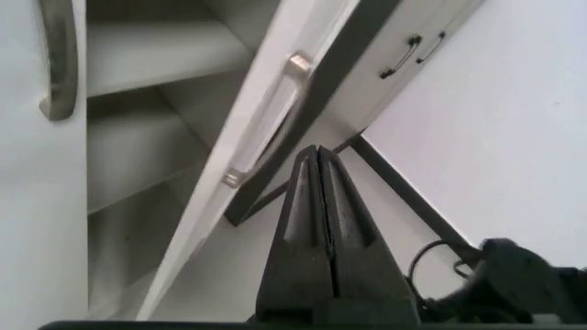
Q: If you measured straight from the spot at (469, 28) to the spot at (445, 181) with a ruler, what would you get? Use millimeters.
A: 487
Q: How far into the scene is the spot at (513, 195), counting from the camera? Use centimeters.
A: 93.6
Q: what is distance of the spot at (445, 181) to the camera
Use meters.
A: 1.039
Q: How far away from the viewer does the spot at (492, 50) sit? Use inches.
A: 32.0
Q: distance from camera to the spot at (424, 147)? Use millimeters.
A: 1036
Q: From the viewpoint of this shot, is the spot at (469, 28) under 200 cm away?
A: Yes.
